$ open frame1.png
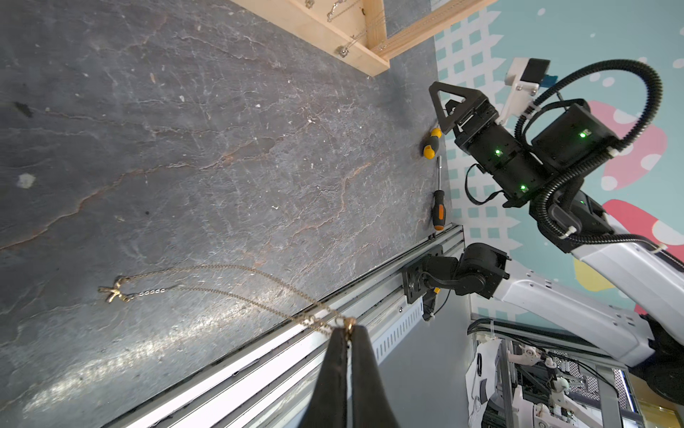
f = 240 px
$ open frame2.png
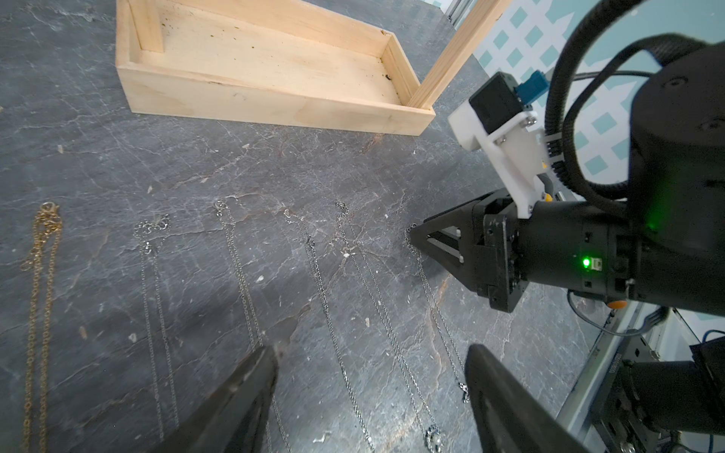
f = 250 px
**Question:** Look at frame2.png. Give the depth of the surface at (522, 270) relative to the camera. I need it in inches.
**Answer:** Estimated at 7.1 inches.

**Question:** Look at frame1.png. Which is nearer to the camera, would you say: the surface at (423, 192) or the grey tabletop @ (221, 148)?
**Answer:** It looks like the grey tabletop @ (221, 148) is nearer.

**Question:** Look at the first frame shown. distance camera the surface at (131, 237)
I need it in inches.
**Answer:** It's 6.8 inches away.

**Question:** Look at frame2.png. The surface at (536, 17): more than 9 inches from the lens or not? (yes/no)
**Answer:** yes

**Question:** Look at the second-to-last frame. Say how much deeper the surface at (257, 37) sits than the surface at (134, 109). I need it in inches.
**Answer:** Roughly 3.2 inches farther from the camera.

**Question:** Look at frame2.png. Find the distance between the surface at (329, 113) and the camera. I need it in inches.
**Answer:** Roughly 10.3 inches.

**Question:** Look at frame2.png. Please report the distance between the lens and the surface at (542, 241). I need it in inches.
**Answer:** Looks like 6.6 inches.

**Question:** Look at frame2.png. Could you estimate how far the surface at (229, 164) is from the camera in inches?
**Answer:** The depth is 8.3 inches.

